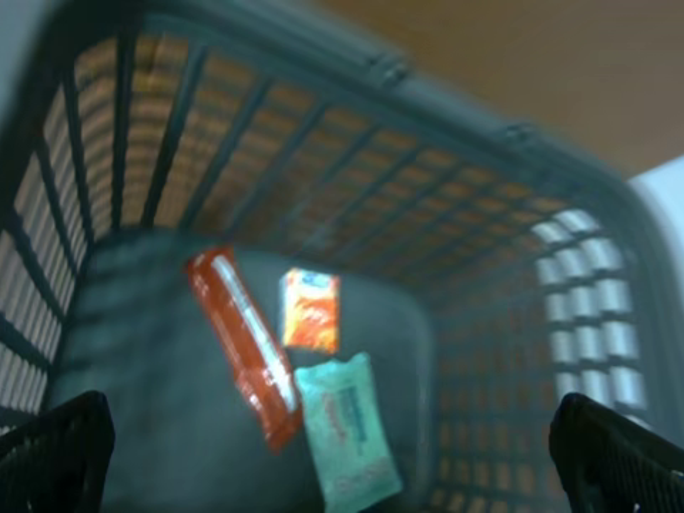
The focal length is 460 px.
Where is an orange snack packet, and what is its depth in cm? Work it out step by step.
Location: (307, 287)
Opposite edges: (309, 271), (309, 348)
Apparent size = 348 - 271 = 77 px
Physical size ≈ 7.7 cm
Depth = focal length · physical size / apparent size = 460 · 7.7 / 77 = 46.0 cm
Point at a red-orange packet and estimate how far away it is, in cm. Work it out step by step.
Location: (262, 372)
Opposite edges: (201, 252), (293, 435)
Apparent size = √((293 - 201)² + (435 - 252)²) = 205 px
Physical size ≈ 18.1 cm
Depth = focal length · physical size / apparent size = 460 · 18.1 / 205 = 40.6 cm
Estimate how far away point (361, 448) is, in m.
0.42
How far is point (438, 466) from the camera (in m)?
0.46
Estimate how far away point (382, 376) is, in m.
0.48
